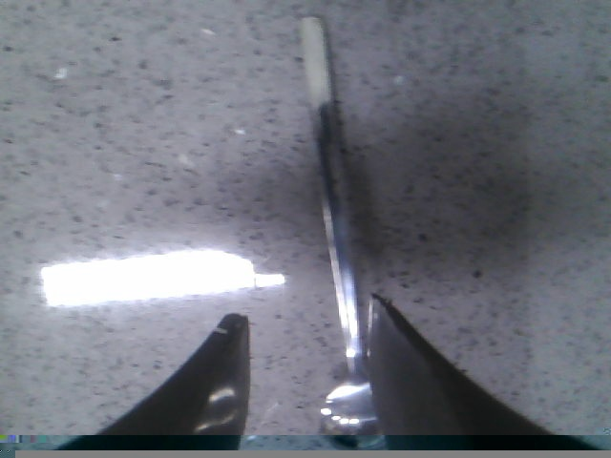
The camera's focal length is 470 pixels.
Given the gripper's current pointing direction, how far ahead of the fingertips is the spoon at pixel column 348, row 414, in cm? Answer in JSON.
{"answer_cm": 6.1}
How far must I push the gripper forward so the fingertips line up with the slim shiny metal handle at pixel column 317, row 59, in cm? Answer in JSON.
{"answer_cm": 9.0}
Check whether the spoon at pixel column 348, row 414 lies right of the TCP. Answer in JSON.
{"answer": true}
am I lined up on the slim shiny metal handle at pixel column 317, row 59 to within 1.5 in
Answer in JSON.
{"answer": false}
